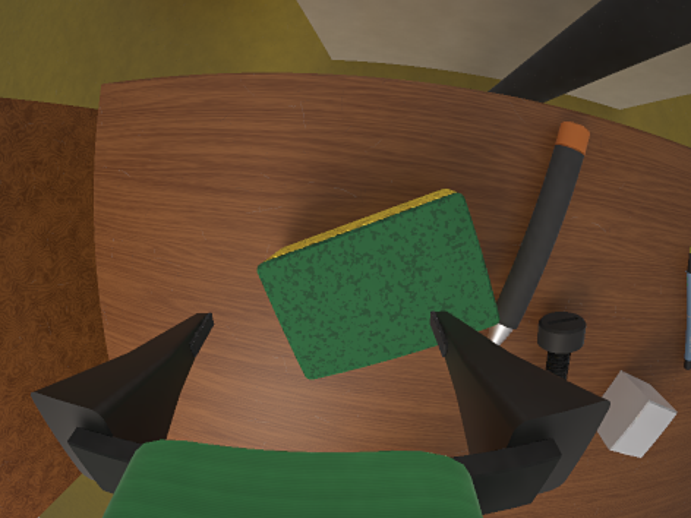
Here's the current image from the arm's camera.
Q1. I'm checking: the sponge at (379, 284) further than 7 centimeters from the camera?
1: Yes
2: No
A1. 1

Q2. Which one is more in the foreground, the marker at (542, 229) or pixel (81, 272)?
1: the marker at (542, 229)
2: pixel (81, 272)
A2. 1

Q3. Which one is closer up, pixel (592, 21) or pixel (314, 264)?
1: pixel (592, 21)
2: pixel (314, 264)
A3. 2

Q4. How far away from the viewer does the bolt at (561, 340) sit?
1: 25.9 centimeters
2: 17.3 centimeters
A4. 2

